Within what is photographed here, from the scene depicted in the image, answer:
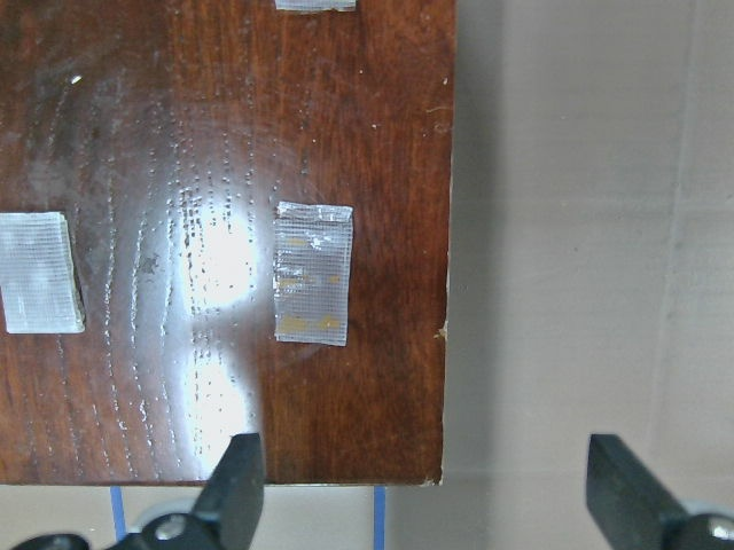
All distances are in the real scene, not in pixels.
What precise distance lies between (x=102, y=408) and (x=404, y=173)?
169 millimetres

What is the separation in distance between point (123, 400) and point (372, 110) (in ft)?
0.547

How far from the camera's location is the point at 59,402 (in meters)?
0.237

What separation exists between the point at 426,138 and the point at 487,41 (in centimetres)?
22.8

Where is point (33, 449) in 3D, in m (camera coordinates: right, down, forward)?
(-0.153, 0.079, 0.241)

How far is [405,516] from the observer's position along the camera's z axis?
0.474 m

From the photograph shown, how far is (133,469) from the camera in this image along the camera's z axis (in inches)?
9.62

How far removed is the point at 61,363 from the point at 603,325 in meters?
0.389

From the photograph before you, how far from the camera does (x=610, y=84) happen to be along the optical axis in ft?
1.320

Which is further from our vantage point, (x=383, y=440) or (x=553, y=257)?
(x=553, y=257)

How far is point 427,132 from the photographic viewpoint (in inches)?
8.39

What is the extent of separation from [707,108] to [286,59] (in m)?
0.355

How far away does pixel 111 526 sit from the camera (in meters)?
0.471

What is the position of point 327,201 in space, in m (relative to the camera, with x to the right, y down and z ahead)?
(-0.018, -0.031, 0.219)

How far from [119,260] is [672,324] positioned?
0.423 metres

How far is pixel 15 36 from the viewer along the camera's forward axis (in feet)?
0.681

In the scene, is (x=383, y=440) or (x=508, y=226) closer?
(x=383, y=440)

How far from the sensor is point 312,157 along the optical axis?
216mm

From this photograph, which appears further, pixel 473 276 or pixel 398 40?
pixel 473 276

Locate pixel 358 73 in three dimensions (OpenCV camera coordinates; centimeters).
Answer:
(-0.5, -8.0, 20.9)

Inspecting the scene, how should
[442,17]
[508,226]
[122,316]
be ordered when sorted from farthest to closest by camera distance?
[508,226], [122,316], [442,17]

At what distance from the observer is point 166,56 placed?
0.209 meters

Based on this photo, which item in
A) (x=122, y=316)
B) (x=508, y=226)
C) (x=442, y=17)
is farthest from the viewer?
(x=508, y=226)
